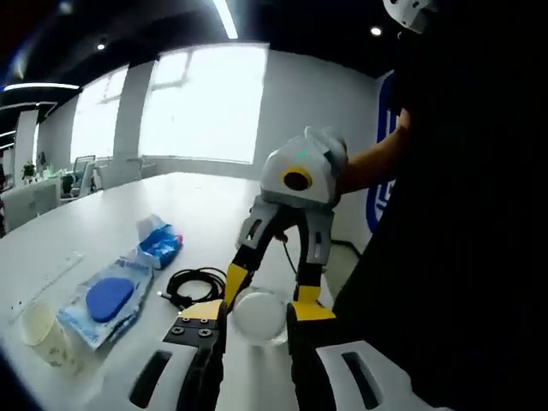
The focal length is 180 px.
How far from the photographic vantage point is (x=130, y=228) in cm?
47.1

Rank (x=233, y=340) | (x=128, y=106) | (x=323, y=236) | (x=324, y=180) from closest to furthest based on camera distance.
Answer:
(x=324, y=180) < (x=323, y=236) < (x=233, y=340) < (x=128, y=106)

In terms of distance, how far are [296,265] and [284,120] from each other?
1949mm

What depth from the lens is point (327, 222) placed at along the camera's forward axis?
0.579ft

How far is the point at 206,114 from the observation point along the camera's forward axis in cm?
206.0

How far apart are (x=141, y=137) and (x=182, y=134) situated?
0.828 metres

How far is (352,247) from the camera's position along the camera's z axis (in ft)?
7.549

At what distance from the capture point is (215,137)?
7.075 feet

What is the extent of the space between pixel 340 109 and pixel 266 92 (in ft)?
2.951

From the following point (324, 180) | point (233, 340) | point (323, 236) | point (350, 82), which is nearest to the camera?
point (324, 180)

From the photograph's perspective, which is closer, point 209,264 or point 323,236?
point 323,236

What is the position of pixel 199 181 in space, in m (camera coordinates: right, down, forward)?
(-0.467, -0.255, 1.224)

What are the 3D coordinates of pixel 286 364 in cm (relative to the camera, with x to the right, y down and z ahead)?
(2.8, 19.4, 18.3)

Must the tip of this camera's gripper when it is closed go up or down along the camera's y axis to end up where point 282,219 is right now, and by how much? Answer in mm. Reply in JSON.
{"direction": "up", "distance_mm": 48}

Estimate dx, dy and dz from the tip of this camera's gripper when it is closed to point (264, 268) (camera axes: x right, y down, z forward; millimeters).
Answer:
(0, 62, 270)

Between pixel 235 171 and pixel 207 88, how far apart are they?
1276 millimetres

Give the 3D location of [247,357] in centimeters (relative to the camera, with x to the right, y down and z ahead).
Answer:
(-2.3, 18.6, 18.9)

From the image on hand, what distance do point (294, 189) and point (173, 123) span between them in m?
2.771

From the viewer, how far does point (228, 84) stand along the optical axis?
186.9cm

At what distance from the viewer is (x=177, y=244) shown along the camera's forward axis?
1.311 ft

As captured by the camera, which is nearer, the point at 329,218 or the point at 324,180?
the point at 324,180

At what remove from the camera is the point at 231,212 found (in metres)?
0.705

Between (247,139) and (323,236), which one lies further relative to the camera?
(247,139)

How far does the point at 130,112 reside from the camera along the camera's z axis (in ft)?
6.625

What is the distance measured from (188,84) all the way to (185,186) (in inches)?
78.15

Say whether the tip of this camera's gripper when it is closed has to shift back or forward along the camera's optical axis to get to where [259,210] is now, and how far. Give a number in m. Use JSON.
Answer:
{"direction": "forward", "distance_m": 0.068}

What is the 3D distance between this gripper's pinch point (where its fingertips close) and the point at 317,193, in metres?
0.092
